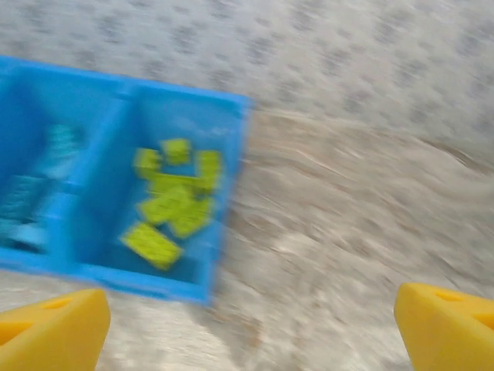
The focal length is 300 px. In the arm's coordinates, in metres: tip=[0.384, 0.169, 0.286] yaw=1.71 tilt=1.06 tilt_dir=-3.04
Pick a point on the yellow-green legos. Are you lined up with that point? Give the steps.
Yellow-green legos: at (174, 205)
Where the gripper would land if it went straight down: (235, 369)
Gap right in the image ≈ -0.082 m
Gap up in the image ≈ 0.183 m
Image right, in the arm's axes = (cos(yaw), sin(yaw)) = (cos(1.71), sin(1.71)) = (-0.139, 0.990)
Image up, in the arm's axes = (-sin(yaw), cos(yaw)) = (-0.990, -0.139)
Move = gap right × image right + gap up × image up = -0.082 × (-0.139, 0.990) + 0.183 × (-0.990, -0.139) = (-0.170, -0.107) m
Goal = tip + move = (0.384, 0.169) + (-0.170, -0.107) = (0.214, 0.062) m
Distance to move = √((-0.170)² + (-0.107)²) = 0.201 m
Lined up (within 0.02 m)? 0.201 ≥ 0.02, so no
